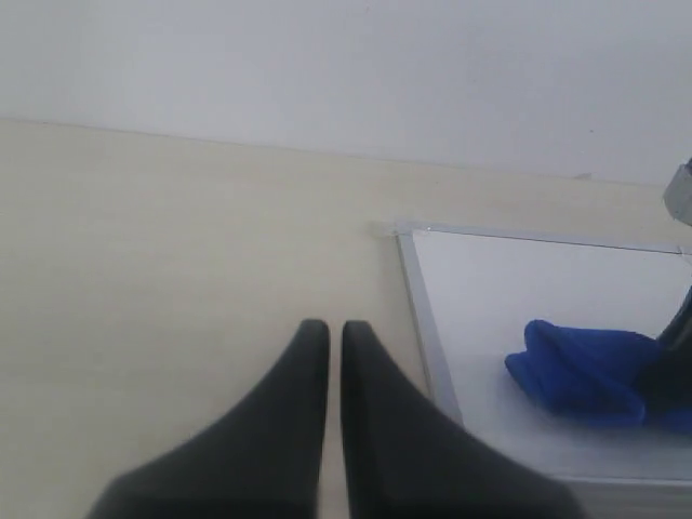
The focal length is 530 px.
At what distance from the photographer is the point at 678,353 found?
32.3cm

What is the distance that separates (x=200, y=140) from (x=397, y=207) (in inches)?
10.71

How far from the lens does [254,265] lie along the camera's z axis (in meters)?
0.46

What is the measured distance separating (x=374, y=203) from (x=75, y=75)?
1.281ft

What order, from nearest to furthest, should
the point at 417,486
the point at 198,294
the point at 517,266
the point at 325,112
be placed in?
1. the point at 417,486
2. the point at 198,294
3. the point at 517,266
4. the point at 325,112

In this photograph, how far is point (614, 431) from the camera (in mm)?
340

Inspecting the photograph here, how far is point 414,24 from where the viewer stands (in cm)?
59.3

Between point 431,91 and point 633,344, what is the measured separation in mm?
387

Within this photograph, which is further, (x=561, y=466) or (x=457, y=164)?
(x=457, y=164)

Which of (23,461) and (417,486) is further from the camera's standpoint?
(23,461)

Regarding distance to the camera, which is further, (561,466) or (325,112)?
(325,112)

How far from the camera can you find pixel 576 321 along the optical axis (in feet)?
1.43

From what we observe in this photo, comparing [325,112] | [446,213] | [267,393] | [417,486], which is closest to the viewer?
[417,486]

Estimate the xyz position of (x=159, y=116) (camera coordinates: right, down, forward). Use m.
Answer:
(-0.229, -0.148, 0.664)

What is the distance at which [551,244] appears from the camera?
0.53m

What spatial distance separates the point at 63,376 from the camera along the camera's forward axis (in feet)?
1.13

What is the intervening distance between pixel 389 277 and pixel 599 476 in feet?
0.69

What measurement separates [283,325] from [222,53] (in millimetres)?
368

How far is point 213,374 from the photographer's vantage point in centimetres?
35.5

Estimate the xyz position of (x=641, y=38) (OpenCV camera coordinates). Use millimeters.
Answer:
(329, -218, 595)

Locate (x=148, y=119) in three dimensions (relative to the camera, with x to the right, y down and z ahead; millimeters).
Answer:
(-243, -145, 667)

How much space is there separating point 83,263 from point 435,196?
0.37 m

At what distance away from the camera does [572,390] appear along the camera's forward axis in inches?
12.91
